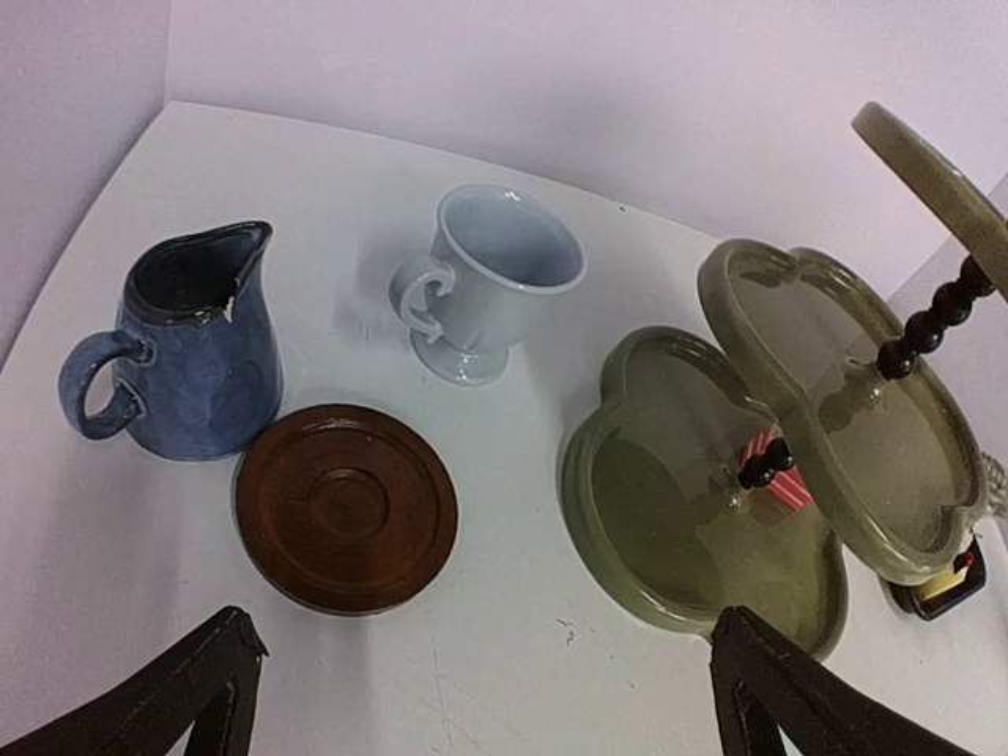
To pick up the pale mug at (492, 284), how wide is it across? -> 2.7 in
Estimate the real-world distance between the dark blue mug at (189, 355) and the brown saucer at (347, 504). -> 4.1 in
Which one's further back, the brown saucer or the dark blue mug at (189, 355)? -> the brown saucer
